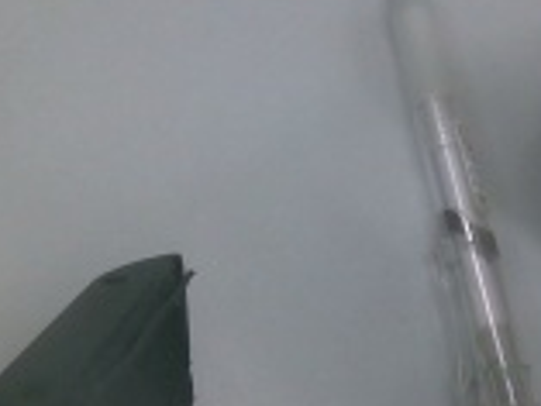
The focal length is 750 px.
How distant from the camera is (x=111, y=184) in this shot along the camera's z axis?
0.188 meters

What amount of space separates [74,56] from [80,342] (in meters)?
0.147

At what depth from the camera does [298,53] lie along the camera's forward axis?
202 mm

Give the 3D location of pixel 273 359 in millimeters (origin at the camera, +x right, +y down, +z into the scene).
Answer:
(1, 33, 158)

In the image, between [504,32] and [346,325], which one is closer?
[346,325]

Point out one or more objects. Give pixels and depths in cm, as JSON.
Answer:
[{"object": "pen", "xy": [477, 290], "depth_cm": 15.9}]

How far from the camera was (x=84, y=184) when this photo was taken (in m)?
0.189

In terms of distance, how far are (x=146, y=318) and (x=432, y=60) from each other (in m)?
0.131

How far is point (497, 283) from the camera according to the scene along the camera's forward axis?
0.523 feet

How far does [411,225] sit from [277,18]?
0.074 meters

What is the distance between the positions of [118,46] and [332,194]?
2.98 inches

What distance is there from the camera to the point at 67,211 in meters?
0.185

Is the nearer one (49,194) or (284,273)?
(284,273)

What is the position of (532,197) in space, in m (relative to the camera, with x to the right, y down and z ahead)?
(0.061, -0.001, 0.169)

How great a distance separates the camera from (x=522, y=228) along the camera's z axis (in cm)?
16.5

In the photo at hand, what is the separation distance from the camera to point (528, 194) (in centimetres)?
17.0

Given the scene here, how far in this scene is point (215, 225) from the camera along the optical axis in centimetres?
17.7
